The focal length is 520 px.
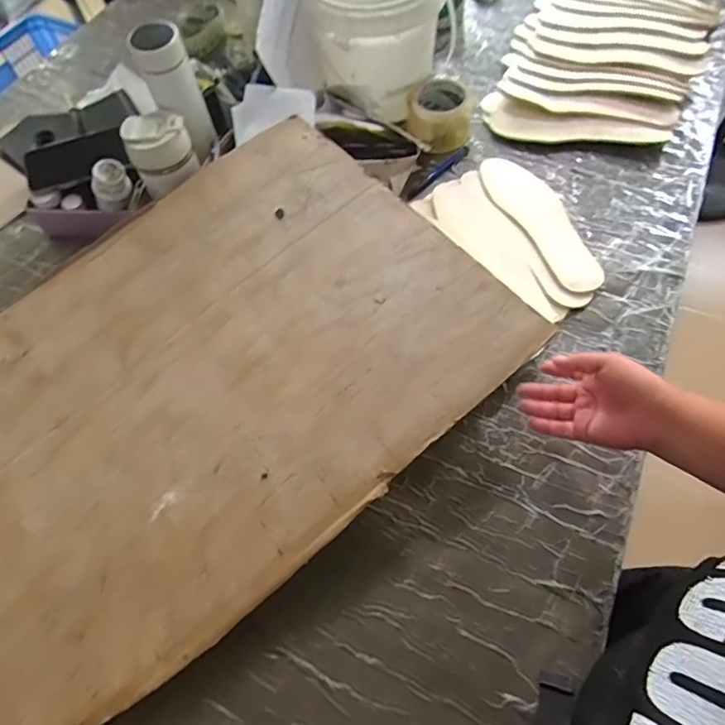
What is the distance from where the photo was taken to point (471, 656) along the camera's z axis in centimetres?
49.2

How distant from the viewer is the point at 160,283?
61.9cm

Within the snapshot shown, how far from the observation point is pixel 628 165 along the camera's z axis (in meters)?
0.797

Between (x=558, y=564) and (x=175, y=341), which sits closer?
(x=558, y=564)

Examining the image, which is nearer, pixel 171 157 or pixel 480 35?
pixel 171 157

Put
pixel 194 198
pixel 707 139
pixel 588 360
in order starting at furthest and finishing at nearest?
pixel 707 139
pixel 194 198
pixel 588 360

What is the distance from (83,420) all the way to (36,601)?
0.180 m

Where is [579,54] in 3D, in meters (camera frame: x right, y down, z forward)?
(0.366, -0.519, 0.871)

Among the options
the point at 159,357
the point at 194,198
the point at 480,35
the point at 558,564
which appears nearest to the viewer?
the point at 558,564

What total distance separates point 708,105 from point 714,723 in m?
0.924

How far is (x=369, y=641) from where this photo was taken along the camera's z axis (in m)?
0.506

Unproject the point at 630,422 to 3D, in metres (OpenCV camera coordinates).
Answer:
(0.235, 0.053, 0.455)

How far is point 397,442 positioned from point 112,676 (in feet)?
1.081

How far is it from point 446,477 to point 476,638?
0.160 metres

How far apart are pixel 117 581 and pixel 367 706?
0.856ft

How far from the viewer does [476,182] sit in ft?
2.559

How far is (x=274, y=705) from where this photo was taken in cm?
48.3

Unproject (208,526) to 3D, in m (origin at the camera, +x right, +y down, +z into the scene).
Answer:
(-0.149, 0.159, 0.500)

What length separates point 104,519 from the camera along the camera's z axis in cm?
51.5

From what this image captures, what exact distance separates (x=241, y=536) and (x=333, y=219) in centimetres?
37.2

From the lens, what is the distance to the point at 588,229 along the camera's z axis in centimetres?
74.4

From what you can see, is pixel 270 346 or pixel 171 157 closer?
pixel 270 346

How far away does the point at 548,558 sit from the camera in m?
0.529
